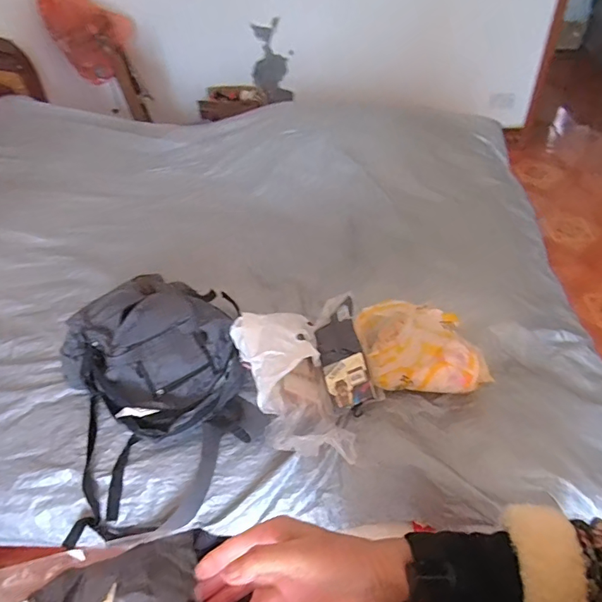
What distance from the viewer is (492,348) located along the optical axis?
3.185 ft

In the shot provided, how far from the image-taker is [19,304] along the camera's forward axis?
1186 millimetres

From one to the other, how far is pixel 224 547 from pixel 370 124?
1.529 m

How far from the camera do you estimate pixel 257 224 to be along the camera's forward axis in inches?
56.96

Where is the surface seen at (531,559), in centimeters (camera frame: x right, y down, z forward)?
(16.6, 18.6, 31.8)

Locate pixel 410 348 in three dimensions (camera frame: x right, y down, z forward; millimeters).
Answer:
(182, 78, 736)

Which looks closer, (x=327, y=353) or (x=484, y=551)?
(x=484, y=551)

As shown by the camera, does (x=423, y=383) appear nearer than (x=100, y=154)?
Yes

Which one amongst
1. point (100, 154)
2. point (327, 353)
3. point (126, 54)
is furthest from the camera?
point (126, 54)

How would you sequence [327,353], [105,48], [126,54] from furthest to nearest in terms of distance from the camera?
1. [126,54]
2. [105,48]
3. [327,353]

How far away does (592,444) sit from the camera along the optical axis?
2.592 feet

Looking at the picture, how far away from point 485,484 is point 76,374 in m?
0.819

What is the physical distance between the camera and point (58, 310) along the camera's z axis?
1.168 m

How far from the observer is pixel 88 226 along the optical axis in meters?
1.404

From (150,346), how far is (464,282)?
702 mm

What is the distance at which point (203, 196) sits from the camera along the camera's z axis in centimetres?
151.8

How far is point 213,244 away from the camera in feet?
4.609

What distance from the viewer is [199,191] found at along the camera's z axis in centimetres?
153.9

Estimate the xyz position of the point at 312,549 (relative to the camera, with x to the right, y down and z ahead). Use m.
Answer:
(0.009, 0.181, 0.323)

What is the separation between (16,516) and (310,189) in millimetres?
1124

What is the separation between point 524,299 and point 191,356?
0.743 m

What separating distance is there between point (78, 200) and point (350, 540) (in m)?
1.493

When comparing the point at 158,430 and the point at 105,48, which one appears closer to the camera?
the point at 158,430
